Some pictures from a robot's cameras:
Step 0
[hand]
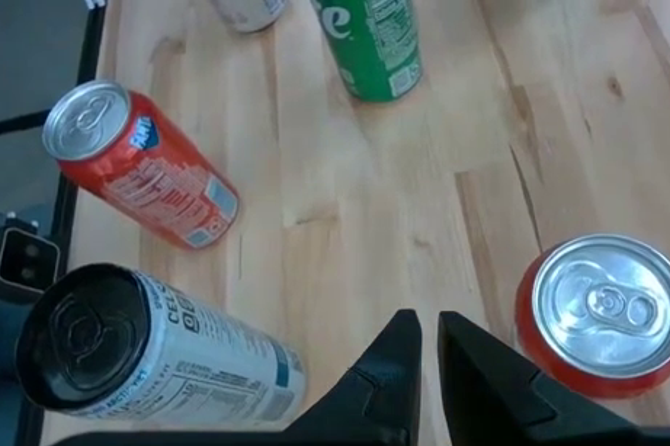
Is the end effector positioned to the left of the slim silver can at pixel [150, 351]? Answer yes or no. no
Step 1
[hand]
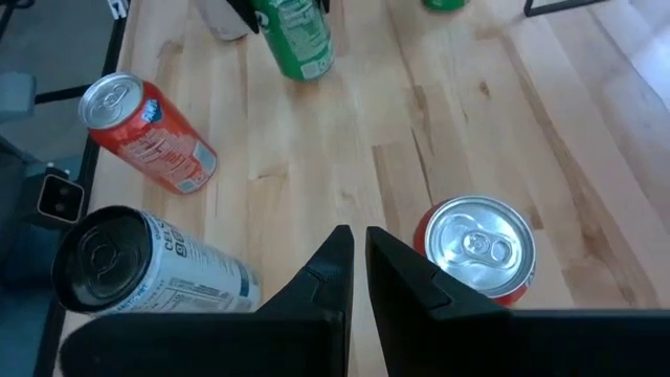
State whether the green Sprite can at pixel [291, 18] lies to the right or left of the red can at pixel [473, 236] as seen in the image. left
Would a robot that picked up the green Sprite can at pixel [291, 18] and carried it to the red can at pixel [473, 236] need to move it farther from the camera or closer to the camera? closer
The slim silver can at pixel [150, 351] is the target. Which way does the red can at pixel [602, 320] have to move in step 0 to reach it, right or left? left
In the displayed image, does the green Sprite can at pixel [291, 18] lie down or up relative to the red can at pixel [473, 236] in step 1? up
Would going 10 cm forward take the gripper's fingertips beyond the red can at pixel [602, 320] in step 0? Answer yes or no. yes
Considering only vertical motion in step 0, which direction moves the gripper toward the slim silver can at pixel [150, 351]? down
